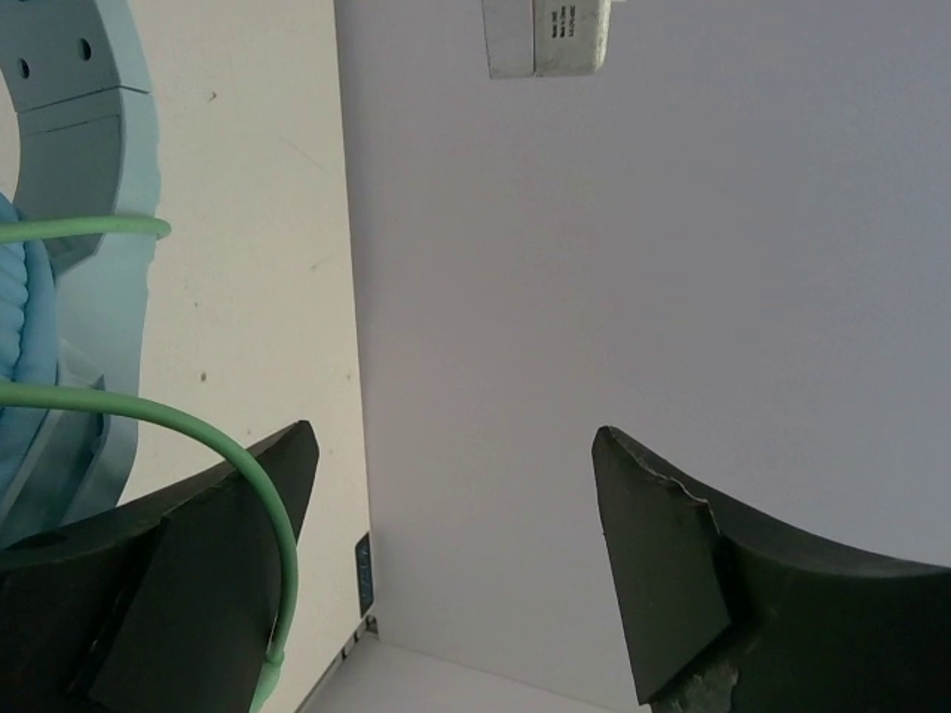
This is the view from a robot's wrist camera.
<question>Do we move right or left to line up with the headphones at 75,268?
A) right B) left</question>
<answer>B)</answer>
<question>How far sideways must you move the gripper to be aligned with the padded blue ear cup at 27,293?
A) left: 7.5 centimetres B) right: 7.5 centimetres</question>
<answer>A)</answer>
